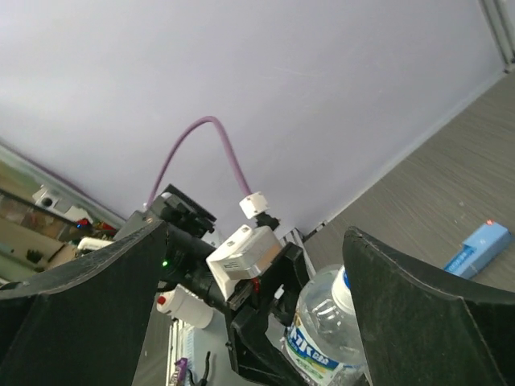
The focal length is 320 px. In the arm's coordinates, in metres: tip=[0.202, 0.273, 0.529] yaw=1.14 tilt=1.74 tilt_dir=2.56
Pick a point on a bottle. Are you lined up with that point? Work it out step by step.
Bottle: at (323, 345)
Going straight down, the gripper lands: below the picture
Error right in the picture ≈ -0.040 m
Error up in the picture ≈ 0.006 m
Picture right, in the arm's axes = (cos(yaw), sin(yaw)) = (cos(1.14), sin(1.14)) = (0.418, 0.909)
Picture up, in the arm's axes = (-sin(yaw), cos(yaw)) = (-0.909, 0.418)
Move = error right · picture right + error up · picture up = -0.040 · (0.418, 0.909) + 0.006 · (-0.909, 0.418) = (-0.022, -0.034) m
Goal = tip + move = (0.202, 0.273) + (-0.022, -0.034) = (0.180, 0.239) m
Length of the move = √((-0.022)² + (-0.034)²) = 0.040 m
Lined up (within 0.02 m)? 0.040 ≥ 0.02, so no
